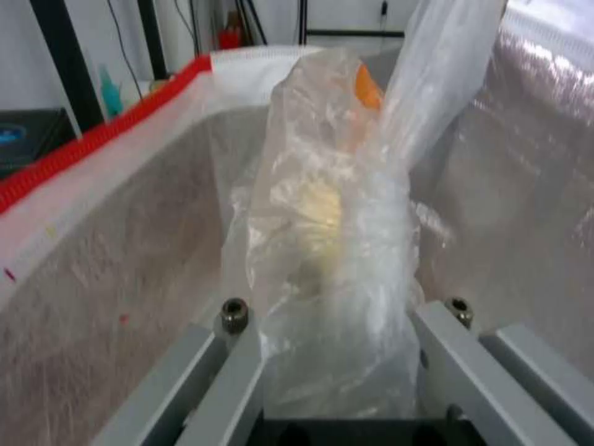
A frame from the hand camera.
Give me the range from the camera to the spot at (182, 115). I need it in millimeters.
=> Depth: 179 millimeters.
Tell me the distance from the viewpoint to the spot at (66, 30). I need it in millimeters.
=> 609 millimeters.
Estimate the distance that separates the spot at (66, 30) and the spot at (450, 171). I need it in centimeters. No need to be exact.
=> My estimate is 74 centimeters.
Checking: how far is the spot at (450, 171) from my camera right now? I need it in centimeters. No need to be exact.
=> About 28 centimeters from the camera.
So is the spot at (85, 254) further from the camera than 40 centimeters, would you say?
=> No
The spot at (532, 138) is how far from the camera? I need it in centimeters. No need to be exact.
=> The depth is 22 centimeters.
